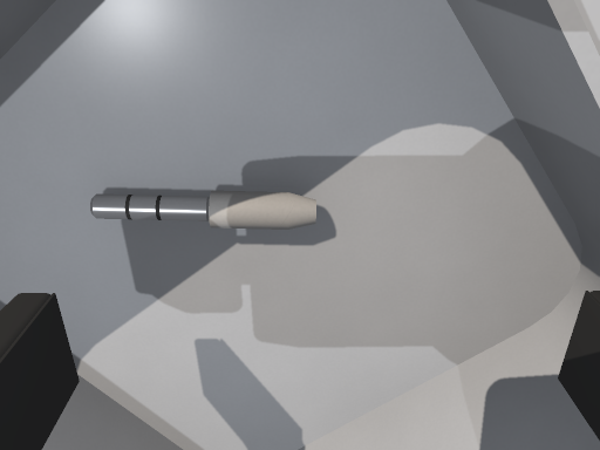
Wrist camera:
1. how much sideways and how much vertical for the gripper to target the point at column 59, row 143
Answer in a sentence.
Go 64 mm left and 33 mm up.
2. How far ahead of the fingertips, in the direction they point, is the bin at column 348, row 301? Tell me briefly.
Roughly 37 mm.
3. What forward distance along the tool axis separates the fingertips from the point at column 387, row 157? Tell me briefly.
Around 36 mm to go.
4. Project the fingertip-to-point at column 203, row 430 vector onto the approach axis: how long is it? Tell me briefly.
About 39 mm, forward only.
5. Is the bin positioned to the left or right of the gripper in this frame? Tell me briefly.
Right, that's it.
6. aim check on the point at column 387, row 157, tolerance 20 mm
no
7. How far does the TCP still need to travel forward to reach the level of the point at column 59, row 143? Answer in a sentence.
That'd be 35 mm.
